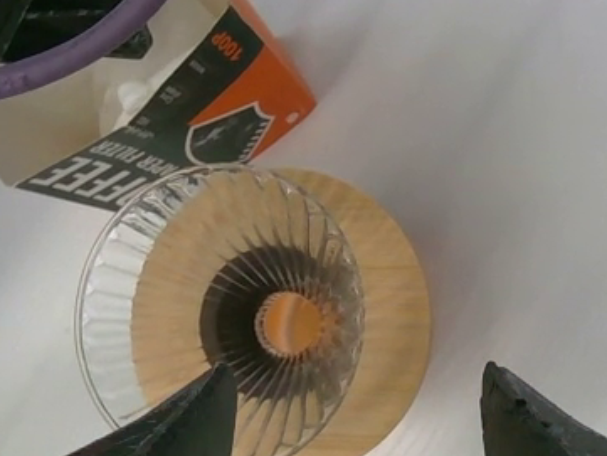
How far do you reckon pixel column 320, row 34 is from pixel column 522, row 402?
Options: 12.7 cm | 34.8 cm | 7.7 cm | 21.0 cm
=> 34.8 cm
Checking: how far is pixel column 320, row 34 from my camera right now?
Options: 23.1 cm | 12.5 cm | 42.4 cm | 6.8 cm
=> 42.4 cm
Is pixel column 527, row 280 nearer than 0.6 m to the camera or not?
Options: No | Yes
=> Yes
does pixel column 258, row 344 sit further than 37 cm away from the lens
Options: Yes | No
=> No
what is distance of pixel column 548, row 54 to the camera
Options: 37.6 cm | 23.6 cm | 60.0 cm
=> 37.6 cm
